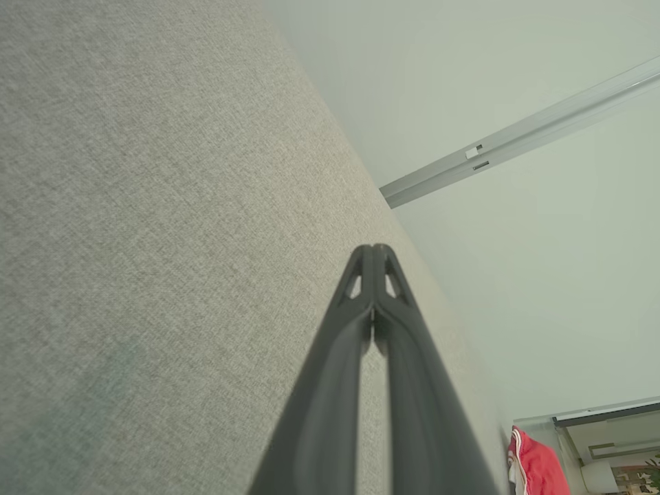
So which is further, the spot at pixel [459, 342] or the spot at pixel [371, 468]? The spot at pixel [459, 342]
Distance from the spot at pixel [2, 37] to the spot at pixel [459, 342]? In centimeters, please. Around 51.8 cm
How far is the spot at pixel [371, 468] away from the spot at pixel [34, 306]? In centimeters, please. Around 21.0 cm
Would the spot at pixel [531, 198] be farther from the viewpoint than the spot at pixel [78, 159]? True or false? True
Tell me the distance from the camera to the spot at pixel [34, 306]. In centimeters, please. Around 12.1 cm
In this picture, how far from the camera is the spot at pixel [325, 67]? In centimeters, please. Around 62.7 cm
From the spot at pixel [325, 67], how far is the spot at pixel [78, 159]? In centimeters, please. Around 57.7 cm
